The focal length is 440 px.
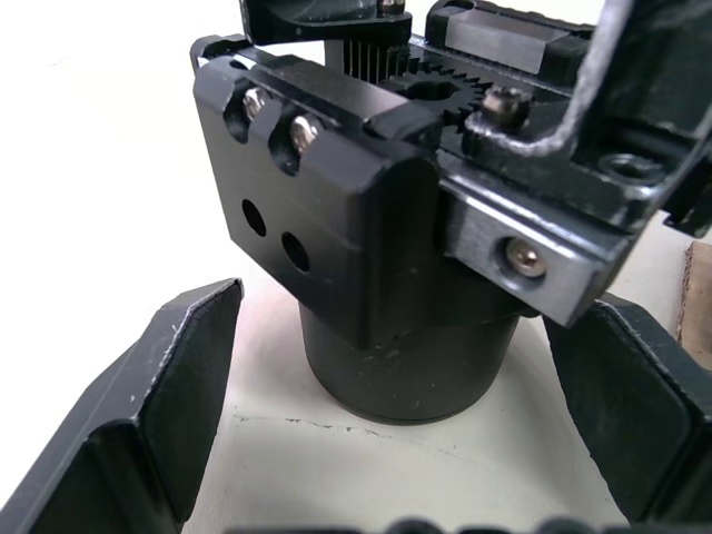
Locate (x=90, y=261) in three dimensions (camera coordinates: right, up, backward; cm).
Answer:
(-7.4, 0.1, -12.2)

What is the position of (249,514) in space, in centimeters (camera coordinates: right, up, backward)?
(-2.0, -4.6, -8.0)

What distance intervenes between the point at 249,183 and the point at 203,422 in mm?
42

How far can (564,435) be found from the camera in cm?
9.2

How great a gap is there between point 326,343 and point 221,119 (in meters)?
0.044

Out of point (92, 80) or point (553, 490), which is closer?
point (553, 490)

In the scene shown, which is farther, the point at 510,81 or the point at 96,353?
the point at 96,353

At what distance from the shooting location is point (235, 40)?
0.073 metres

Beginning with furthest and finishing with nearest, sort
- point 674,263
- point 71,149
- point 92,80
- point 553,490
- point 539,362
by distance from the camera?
point 92,80
point 71,149
point 674,263
point 539,362
point 553,490

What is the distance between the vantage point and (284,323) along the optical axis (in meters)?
0.110

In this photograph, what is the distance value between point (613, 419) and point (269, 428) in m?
0.064

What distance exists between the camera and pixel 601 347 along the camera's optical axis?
0.074 m

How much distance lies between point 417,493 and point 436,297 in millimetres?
44

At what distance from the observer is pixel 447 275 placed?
61 millimetres

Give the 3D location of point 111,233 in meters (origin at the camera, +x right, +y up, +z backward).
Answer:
(-0.073, 0.010, -0.130)

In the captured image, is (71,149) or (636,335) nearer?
(636,335)

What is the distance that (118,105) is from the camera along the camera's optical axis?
0.186 m

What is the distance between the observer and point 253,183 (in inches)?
2.48

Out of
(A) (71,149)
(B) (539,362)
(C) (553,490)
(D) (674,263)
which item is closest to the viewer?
(C) (553,490)

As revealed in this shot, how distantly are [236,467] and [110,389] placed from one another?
3.6cm

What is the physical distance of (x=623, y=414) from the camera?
6.8cm

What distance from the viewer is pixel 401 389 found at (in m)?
0.082

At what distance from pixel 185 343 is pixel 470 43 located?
0.218 ft
